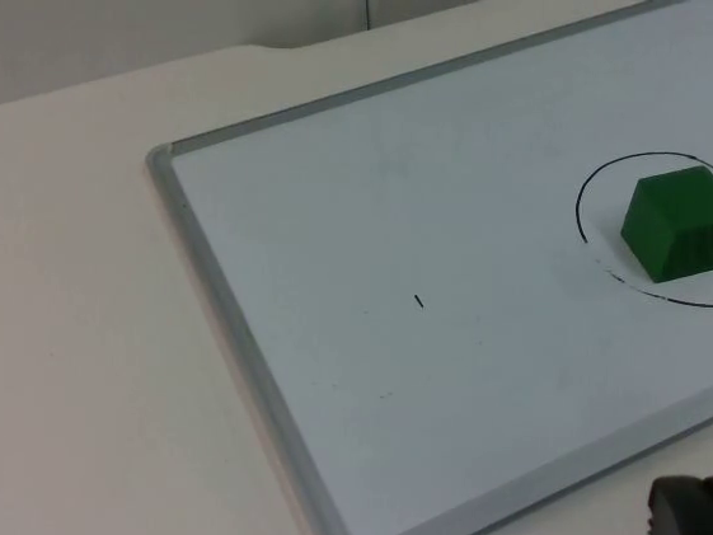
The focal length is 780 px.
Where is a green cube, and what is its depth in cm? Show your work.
Pixel: (683, 225)
Edges: (671, 173), (695, 273)
Apparent span = sqrt((695 - 671)^2 + (273 - 173)^2) = 103 px
Physical span: about 6.7 cm
Distance from the camera = focal length * physical span / apparent span = 780 * 6.7 / 103 = 50.7 cm
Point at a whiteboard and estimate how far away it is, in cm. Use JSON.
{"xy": [456, 342], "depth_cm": 48.5}
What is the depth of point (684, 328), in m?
0.488
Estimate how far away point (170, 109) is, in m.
0.661
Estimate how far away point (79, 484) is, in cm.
42.9
